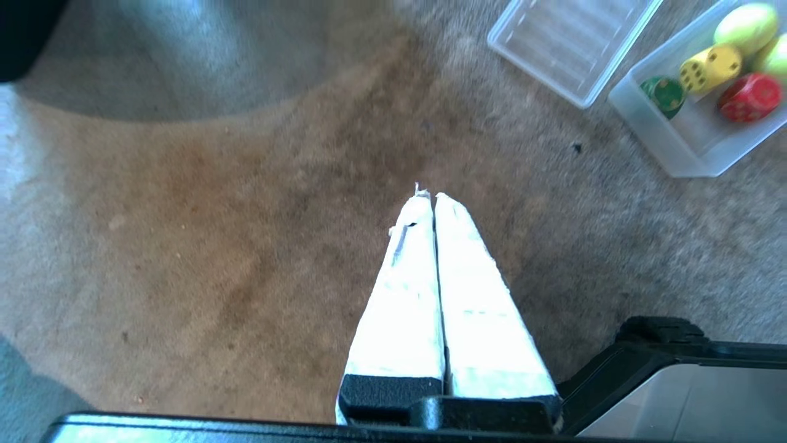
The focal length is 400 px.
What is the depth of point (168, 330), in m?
0.600
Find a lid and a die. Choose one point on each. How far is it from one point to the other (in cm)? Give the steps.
Lid: pixel (567, 39), depth ≈ 60.2 cm
Die: pixel (711, 66), depth ≈ 54.5 cm
Difference across the image ≈ 18.7 cm
Depth difference = 60.2 - 54.5 = 5.7 cm
Straight-line distance = √(difference across the image² + depth difference²) = √(18.7² + 5.7²) = 19.5 cm
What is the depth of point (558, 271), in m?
0.594
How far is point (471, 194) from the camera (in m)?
0.600
